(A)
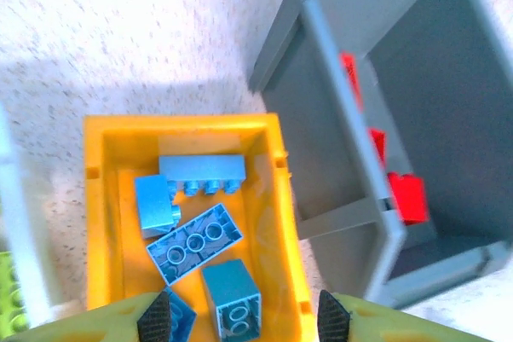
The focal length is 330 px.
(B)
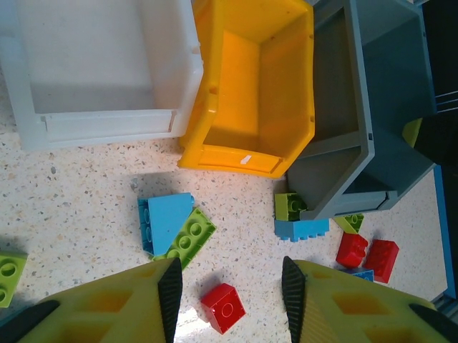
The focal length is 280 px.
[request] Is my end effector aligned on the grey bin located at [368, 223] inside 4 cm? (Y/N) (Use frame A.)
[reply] N
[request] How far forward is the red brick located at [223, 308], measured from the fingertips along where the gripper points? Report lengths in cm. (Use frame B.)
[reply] Estimated 10.8 cm.
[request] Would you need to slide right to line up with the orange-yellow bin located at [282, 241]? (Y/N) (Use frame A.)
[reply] Y
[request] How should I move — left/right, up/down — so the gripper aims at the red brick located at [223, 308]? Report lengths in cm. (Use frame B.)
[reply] Jog 0.8 cm to the left and 16.4 cm down.
